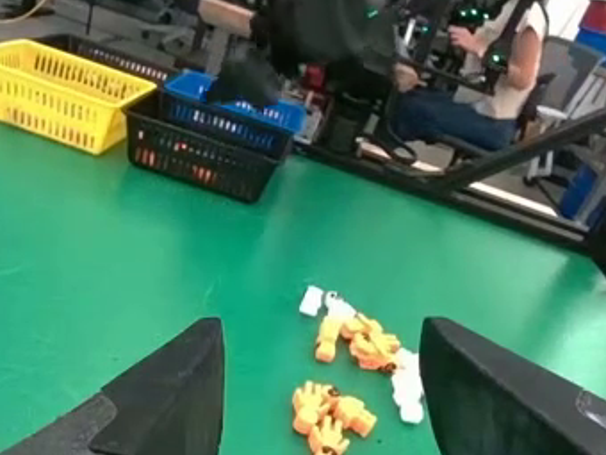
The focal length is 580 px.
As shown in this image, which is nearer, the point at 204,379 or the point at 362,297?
the point at 204,379

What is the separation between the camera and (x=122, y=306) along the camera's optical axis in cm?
36.6

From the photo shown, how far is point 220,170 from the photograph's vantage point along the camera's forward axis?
1.814ft

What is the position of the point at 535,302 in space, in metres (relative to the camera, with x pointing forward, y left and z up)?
(0.589, -0.232, -0.075)

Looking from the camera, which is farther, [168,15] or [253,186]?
[168,15]

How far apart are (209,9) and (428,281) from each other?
1749 millimetres

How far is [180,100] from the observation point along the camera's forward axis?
0.631 meters

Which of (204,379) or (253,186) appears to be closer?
(204,379)

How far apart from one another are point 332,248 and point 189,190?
5.88 inches

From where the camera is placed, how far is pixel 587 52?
3.472 m

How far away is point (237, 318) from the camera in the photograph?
0.396 metres

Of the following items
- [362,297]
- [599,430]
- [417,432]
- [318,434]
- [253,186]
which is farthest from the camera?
[253,186]

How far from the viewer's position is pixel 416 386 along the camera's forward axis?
1.243 ft

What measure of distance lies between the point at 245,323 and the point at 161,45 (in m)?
4.093

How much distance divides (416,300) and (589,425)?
17.54 inches

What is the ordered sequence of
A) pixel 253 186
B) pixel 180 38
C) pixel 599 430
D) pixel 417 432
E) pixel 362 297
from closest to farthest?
pixel 599 430
pixel 417 432
pixel 362 297
pixel 253 186
pixel 180 38

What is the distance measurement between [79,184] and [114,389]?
1.487ft

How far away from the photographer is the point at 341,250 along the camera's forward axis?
0.544 metres

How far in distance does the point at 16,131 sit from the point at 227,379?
1.183ft

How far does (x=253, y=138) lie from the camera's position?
0.643 meters

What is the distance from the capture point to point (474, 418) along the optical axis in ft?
0.273

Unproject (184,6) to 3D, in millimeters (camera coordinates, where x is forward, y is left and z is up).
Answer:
(4549, 945, 1746)

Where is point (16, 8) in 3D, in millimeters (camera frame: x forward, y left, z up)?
(3957, 2015, 1542)
